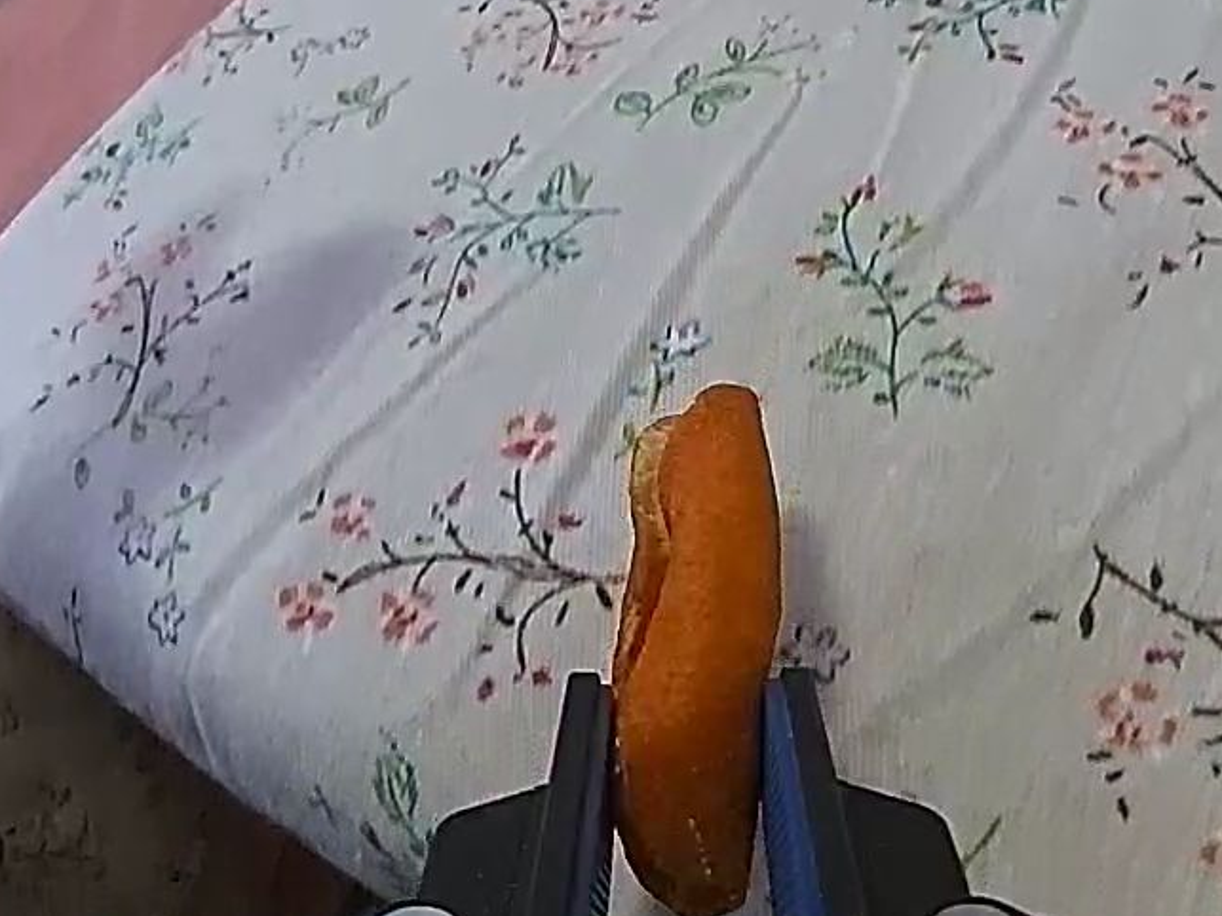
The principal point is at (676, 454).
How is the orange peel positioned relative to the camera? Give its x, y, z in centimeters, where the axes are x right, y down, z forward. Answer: (0.2, 2.4, 12.2)
